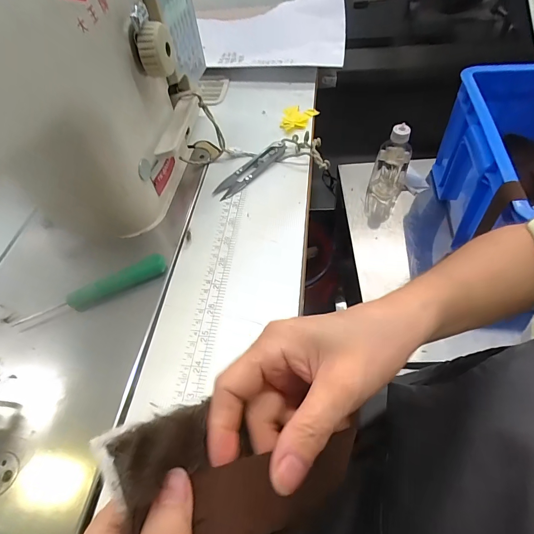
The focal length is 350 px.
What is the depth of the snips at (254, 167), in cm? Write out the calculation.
Edge pixels: (214, 195), (284, 141)
Physical size across the view ≈ 9.9 cm
Size in pixels = √((284 − 214)² + (195 − 141)²) = 88 px
Depth = focal length × physical size / size in pixels = 350 × 9.9 / 88 = 39.4 cm
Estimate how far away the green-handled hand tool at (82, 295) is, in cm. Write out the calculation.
Edge pixels: (12, 326), (164, 256)
Physical size across the view ≈ 14.8 cm
Size in pixels = √((164 − 12)² + (326 − 256)²) = 167 px
Depth = focal length × physical size / size in pixels = 350 × 14.8 / 167 = 31.0 cm
